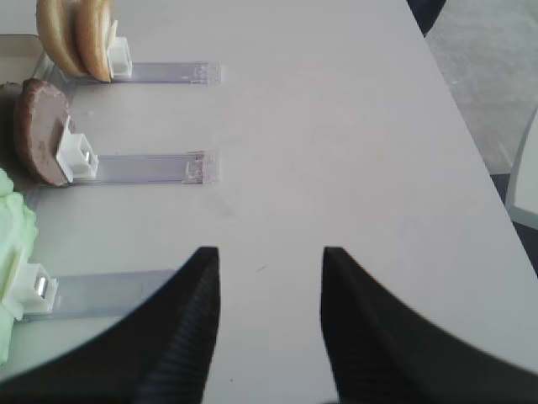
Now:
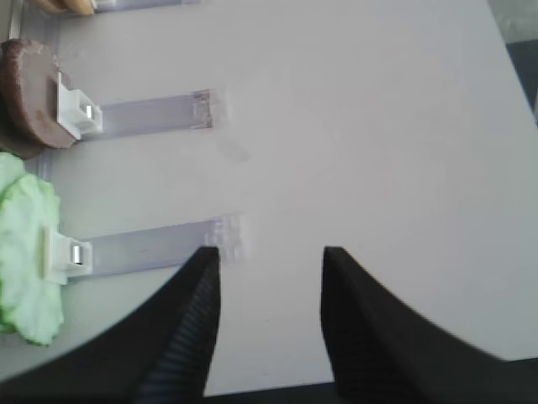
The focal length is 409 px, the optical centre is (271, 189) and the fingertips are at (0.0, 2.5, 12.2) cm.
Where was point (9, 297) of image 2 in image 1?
out of view
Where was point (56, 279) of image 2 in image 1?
[13, 309]
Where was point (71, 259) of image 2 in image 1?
[34, 289]
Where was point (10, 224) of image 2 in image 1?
out of view
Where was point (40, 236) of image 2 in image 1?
[10, 258]
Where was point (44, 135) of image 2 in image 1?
[40, 165]
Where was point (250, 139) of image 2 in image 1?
[237, 196]
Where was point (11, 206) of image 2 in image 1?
out of view
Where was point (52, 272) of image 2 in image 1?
[11, 298]
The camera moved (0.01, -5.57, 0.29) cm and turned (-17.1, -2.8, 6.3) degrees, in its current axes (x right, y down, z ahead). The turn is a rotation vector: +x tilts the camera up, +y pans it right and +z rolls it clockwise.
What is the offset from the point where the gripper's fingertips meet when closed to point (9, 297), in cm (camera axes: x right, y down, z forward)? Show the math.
Same point in image 1: out of view, so can't triangulate
Depth ≈ 24.4 cm
Right of the camera ≈ -15.4 cm
Down from the camera ≈ 6.4 cm
From the fingertips = (right, down, depth) − fingertips = (-15.4, 6.4, 24.4) − (0.0, 2.5, 12.2) = (-15.4, 3.9, 12.2) cm
Between the fingers? no
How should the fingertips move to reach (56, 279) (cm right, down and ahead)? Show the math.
Same point in image 1: (13, 309)
Lens distortion: small
With the camera's turn undone = (13, 309) rotated by (17.1, 2.8, -6.3) degrees = (59, 207)
Parallax in y = 207 − 279 = -72 px
Pixels from centre = 207 − 189 = 18 px
Depth = (focal length × move down − pixels from centre × move ahead) ÷ parallax = (409 × (-5.57) − 18 × 0.29) ÷ (-72) = (-2278.13 − 5.22) ÷ (-72) = -2283.35 ÷ (-72) = 31.7 cm
Right of the camera ≈ -16.4 cm
Down from the camera ≈ 7.0 cm
From the fingertips = (right, down, depth) − fingertips = (-16.4, 7.0, 31.7) − (0.0, 2.5, 12.2) = (-16.4, 4.5, 19.5) cm
Between the fingers? no
